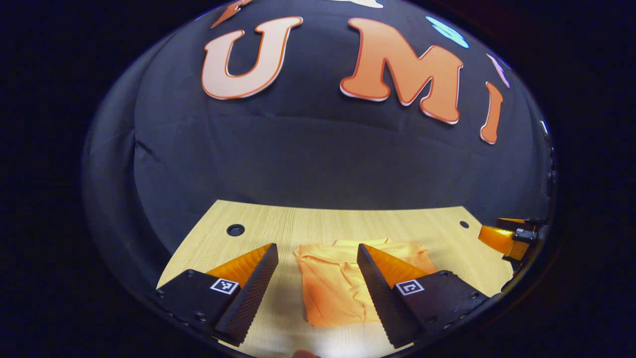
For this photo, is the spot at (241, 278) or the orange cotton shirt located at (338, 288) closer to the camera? The spot at (241, 278)
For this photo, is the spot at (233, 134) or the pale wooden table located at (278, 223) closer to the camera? The spot at (233, 134)
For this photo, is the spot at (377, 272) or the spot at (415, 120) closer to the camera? The spot at (377, 272)
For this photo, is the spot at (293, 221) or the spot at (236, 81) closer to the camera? The spot at (236, 81)
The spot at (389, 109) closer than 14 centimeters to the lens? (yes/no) No
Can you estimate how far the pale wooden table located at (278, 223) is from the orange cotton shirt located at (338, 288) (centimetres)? 26.1 centimeters
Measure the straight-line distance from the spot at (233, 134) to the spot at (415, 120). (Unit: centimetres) 49.0 centimeters
